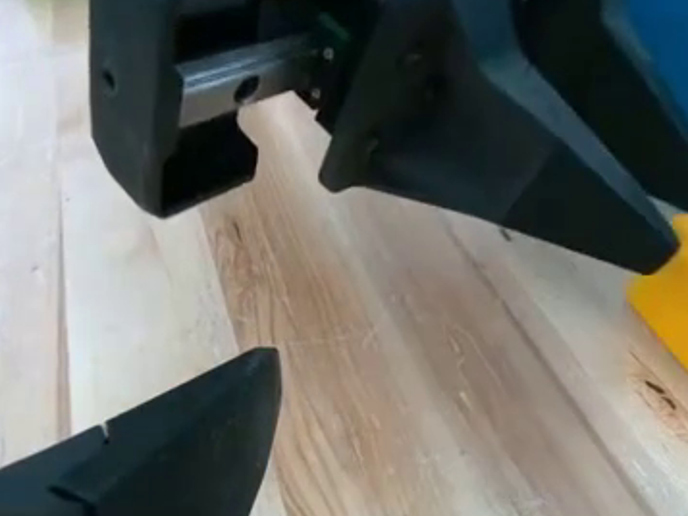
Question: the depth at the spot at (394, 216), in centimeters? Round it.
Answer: around 22 cm

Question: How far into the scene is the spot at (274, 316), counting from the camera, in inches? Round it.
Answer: around 8 in

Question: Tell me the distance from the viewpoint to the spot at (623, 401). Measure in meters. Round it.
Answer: around 0.16 m

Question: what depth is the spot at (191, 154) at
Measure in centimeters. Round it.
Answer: around 13 cm

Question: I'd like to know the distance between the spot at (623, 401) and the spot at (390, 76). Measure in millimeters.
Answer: around 104 mm

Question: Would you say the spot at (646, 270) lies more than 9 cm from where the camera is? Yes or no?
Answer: yes

